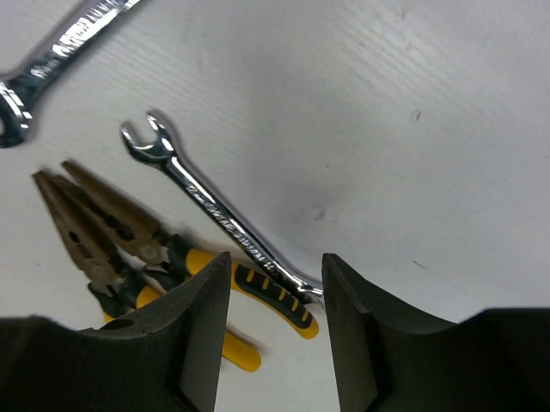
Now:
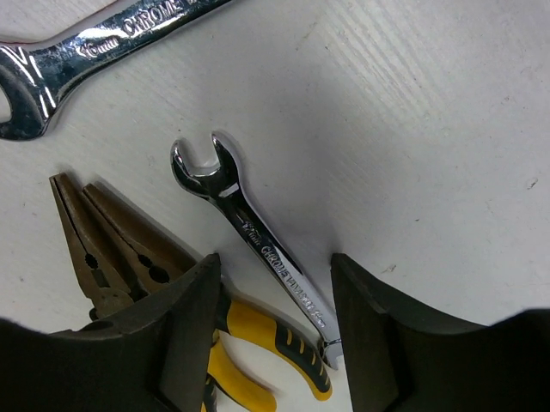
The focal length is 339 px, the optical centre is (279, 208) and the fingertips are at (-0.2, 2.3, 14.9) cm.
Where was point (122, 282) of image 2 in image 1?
[101, 252]
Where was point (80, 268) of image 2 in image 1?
[67, 244]
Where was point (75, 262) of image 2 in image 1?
[64, 240]
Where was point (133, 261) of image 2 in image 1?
[103, 226]
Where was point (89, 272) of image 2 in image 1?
[75, 247]
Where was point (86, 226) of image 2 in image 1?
[64, 207]
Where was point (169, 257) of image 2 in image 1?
[133, 216]
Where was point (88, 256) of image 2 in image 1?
[70, 233]
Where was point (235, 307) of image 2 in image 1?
[193, 253]
